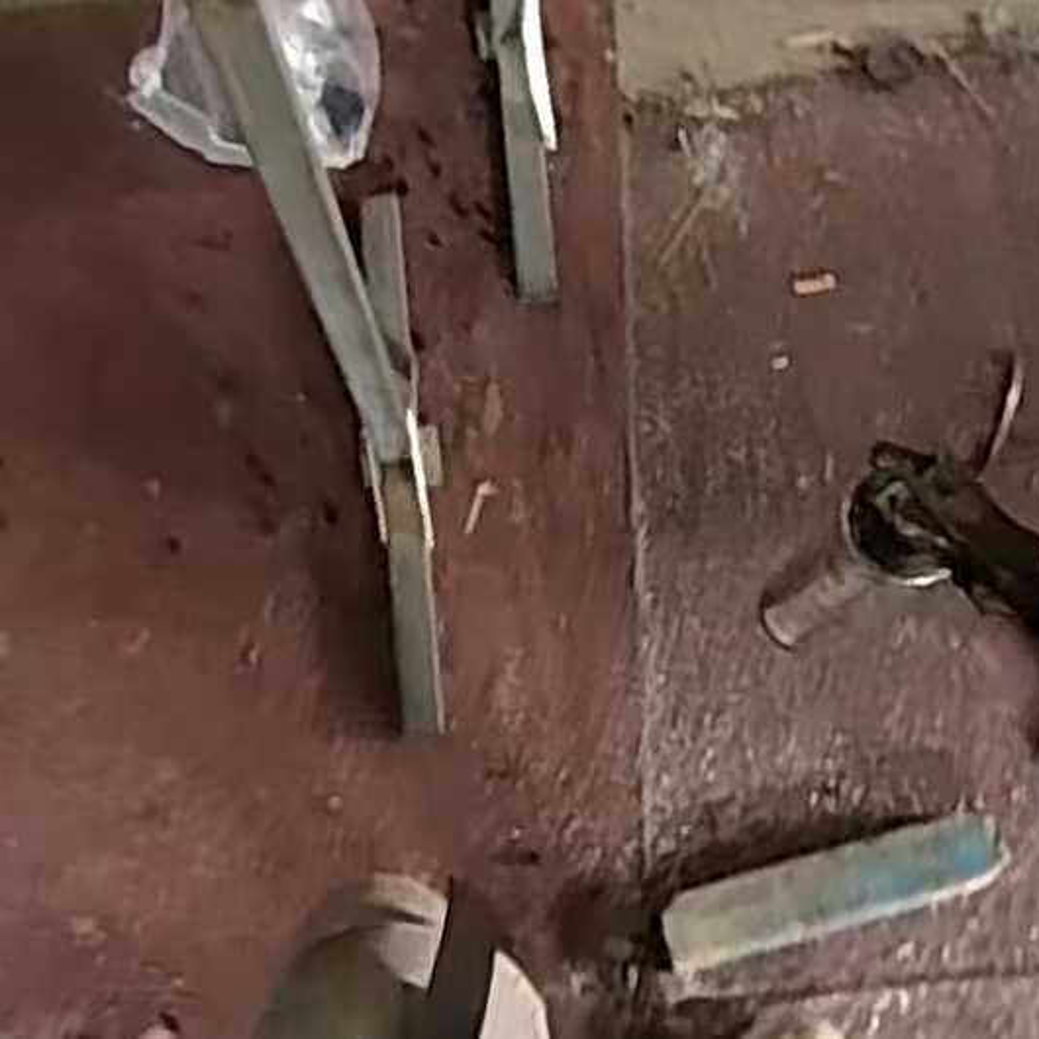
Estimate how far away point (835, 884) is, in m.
1.494
